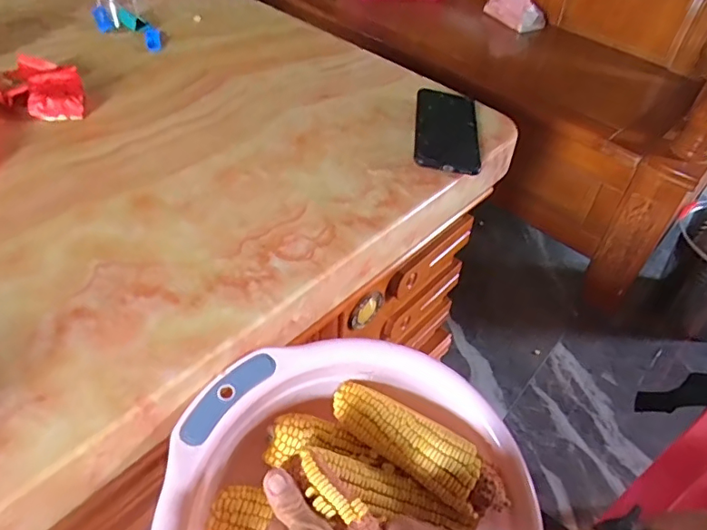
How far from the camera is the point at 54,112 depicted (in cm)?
60.6

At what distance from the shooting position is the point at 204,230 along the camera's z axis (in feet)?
1.612

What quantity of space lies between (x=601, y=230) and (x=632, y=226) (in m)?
0.074

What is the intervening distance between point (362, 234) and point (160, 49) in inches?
17.81

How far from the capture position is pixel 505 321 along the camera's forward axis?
1.228 m

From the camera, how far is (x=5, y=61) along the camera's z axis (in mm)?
700

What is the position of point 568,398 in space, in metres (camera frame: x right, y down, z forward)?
(0.428, 0.266, 1.027)

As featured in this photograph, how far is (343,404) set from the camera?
456 mm

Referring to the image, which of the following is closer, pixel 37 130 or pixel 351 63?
pixel 37 130

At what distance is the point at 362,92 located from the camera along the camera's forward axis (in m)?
0.681

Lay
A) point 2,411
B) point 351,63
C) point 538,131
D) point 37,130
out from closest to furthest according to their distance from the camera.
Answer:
point 2,411 < point 37,130 < point 351,63 < point 538,131

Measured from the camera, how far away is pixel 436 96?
64.6 cm

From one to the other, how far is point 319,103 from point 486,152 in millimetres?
212

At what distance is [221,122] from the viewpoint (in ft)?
2.042

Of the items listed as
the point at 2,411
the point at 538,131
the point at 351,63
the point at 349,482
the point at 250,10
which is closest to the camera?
the point at 2,411

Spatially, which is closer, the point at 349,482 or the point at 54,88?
the point at 349,482

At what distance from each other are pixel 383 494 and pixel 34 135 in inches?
19.94

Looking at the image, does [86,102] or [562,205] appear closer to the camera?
[86,102]

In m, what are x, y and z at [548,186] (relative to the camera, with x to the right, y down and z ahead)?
(0.437, -0.176, 1.157)

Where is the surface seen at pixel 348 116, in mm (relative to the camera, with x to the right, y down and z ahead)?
(-6, -178, 639)

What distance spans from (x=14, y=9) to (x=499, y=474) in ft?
2.940

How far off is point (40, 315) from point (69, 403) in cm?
8.7

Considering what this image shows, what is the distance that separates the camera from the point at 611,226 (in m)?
1.102
